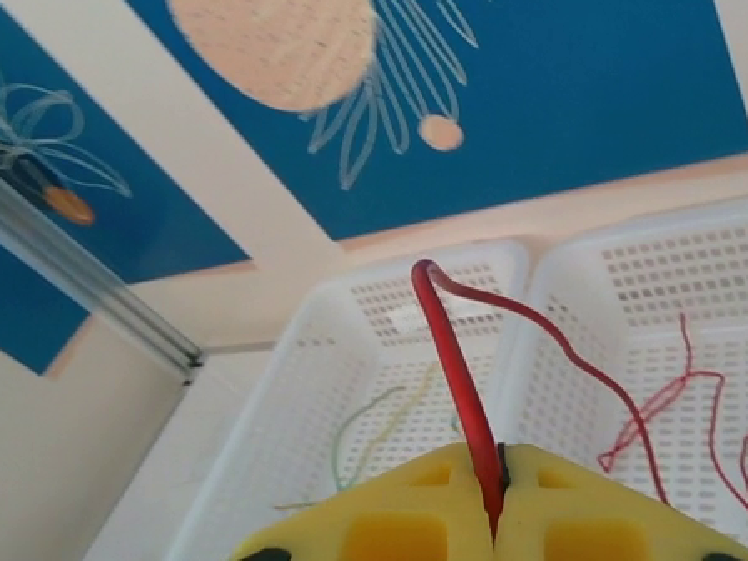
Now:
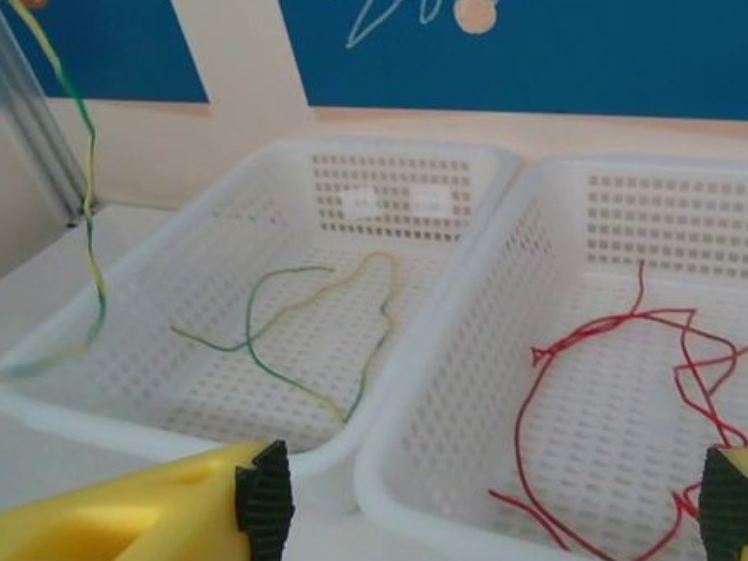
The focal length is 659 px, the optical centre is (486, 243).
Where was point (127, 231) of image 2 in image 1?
[230, 381]
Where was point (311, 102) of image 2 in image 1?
[334, 238]
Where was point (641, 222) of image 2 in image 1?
[668, 280]
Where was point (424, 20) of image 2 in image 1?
[400, 151]
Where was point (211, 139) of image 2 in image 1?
[267, 286]
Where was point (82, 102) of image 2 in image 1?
[156, 282]
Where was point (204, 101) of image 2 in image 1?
[247, 259]
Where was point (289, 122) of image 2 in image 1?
[323, 259]
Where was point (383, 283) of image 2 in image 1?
[449, 392]
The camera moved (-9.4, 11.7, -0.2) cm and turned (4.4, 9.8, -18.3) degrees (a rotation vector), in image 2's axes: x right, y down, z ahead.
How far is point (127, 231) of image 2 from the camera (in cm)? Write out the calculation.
Match in image 1: (230, 381)
Lens distortion: small
With the camera's turn undone = (230, 381) rotated by (-4.4, -9.8, 18.3) degrees = (42, 333)
Shift in y = 333 - 231 = 102 px
Pixels from centre = 333 - 243 = 90 px
Depth = (focal length * move down - pixels from centre * move ahead) / shift = (659 * 11.7 - 90 * (-0.2)) / 102 = (7710.3 - (-18)) / 102 = 7728.3 / 102 = 75.8 cm
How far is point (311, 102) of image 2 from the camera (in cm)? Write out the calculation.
Match in image 1: (334, 238)
Lens distortion: small
With the camera's turn undone = (334, 238) rotated by (-4.4, -9.8, 18.3) degrees = (213, 220)
Shift in y = 220 - 102 = 118 px
Pixels from centre = 220 - 243 = -23 px
Depth = (focal length * move down - pixels from centre * move ahead) / shift = (659 * 11.7 - (-23) * (-0.2)) / 118 = (7710.3 - 4.6) / 118 = 7705.7 / 118 = 65.3 cm
